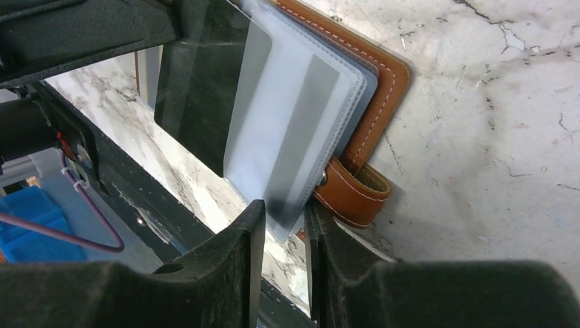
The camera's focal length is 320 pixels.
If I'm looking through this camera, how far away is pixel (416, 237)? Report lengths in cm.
12 cm
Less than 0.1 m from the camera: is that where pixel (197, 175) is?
no
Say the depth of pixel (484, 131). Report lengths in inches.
4 in
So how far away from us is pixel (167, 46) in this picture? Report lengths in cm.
16 cm
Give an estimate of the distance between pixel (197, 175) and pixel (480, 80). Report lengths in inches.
7 in
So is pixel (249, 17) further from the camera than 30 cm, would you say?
no
